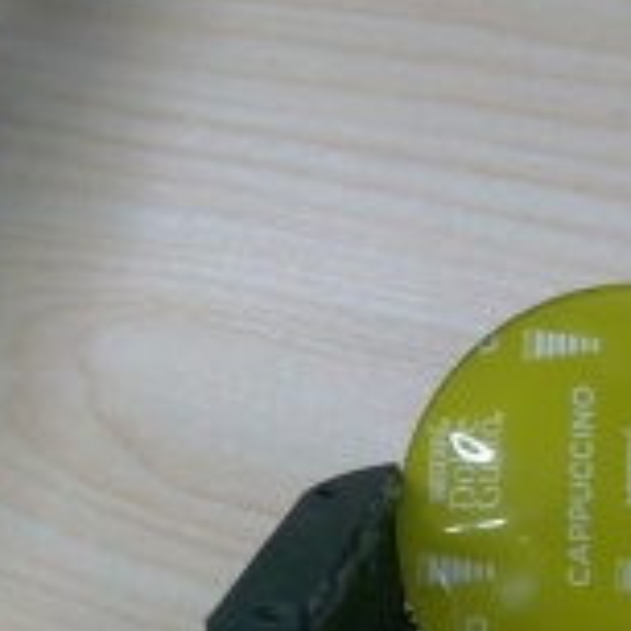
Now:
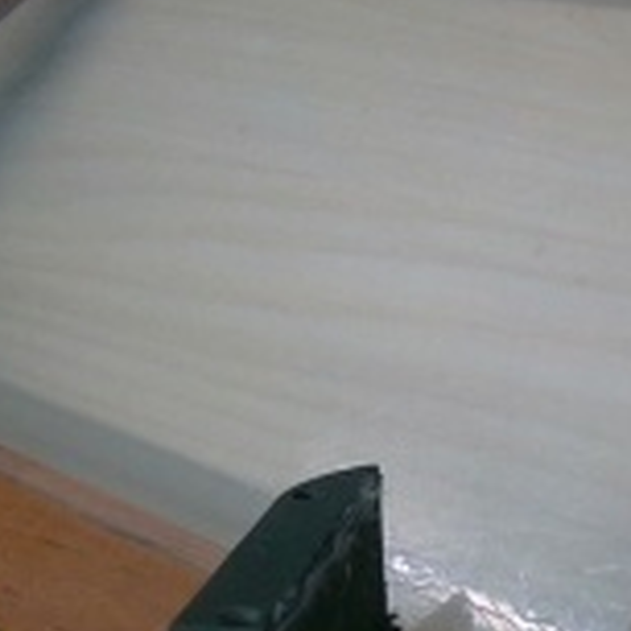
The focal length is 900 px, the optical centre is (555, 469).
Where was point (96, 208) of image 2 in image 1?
out of view
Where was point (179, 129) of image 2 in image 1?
out of view
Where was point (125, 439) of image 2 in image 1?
out of view
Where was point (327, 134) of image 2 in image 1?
out of view
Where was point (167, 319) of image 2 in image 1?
out of view
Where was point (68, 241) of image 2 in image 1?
out of view
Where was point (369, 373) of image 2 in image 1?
out of view
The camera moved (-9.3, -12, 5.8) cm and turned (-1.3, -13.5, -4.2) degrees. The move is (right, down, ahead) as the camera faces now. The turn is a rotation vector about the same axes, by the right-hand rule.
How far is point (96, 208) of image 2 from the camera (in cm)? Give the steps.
Match in image 1: out of view, so can't triangulate
Depth ≈ 21.7 cm
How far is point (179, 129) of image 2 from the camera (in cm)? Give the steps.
Match in image 1: out of view, so can't triangulate
Depth ≈ 22.1 cm
